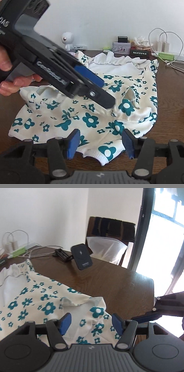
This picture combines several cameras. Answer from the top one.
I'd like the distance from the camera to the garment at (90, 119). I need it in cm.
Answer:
25.3
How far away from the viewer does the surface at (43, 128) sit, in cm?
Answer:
23.5
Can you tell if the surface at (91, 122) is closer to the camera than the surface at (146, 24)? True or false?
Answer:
true
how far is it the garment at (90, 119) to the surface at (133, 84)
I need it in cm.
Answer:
18.9
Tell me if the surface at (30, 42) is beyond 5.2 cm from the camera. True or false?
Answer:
true
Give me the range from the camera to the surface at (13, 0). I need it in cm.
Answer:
10.3
